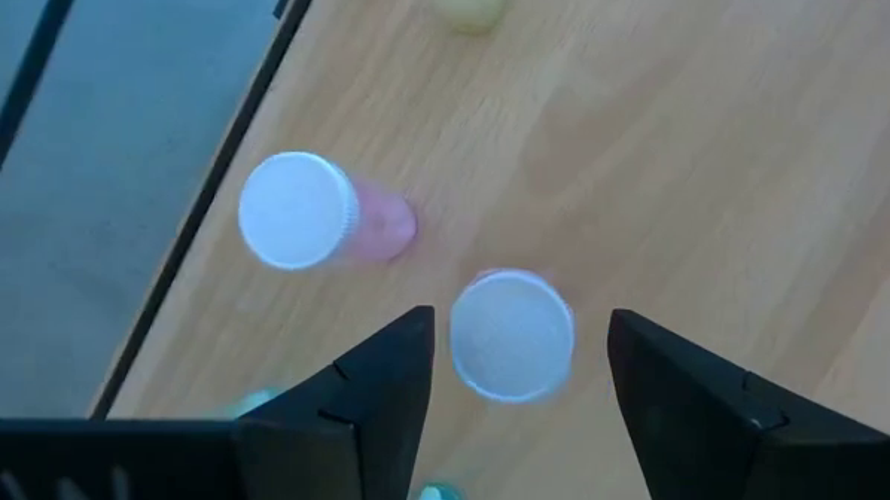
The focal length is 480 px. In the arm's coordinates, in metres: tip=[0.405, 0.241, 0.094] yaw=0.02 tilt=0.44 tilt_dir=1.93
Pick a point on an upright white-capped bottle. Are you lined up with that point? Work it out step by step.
Upright white-capped bottle: at (511, 334)
Going straight down, the gripper lands at: (525, 332)
Gap right in the picture ~ -0.002 m
Gap up in the picture ~ 0.001 m
Picture right, in the arm's axes = (cos(yaw), sin(yaw)) = (cos(0.02), sin(0.02)) = (1.000, 0.020)
Picture up, in the arm's axes = (-sin(yaw), cos(yaw)) = (-0.020, 1.000)
Move = gap right * picture right + gap up * picture up = -0.002 * (1.000, 0.020) + 0.001 * (-0.020, 1.000) = (-0.002, 0.001) m
Target = tip + move = (0.405, 0.241) + (-0.002, 0.001) = (0.403, 0.242) m
Distance to move = sqrt((-0.002)**2 + 0.001**2) = 0.002 m
Lined up (within 0.02 m)? 0.002 < 0.02, so yes
